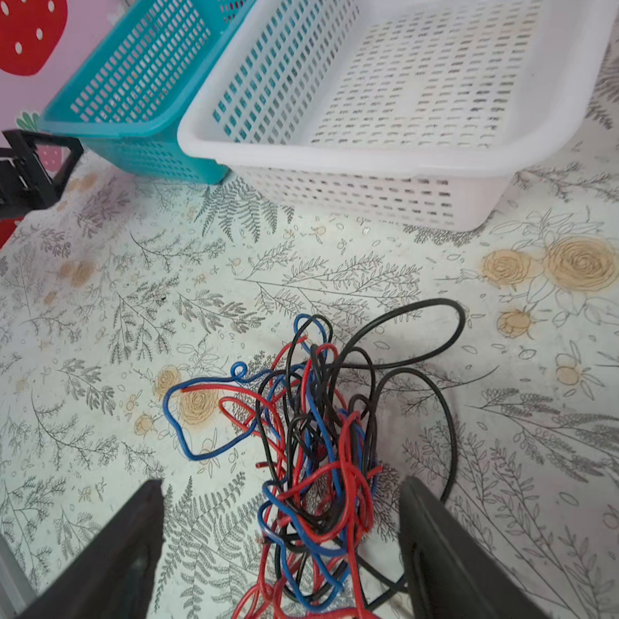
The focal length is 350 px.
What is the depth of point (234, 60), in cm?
30.6
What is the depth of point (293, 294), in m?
0.30
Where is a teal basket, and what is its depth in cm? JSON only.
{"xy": [120, 106], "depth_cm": 48.8}
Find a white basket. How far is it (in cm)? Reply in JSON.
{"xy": [378, 108], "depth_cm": 34.6}
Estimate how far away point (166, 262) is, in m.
0.38
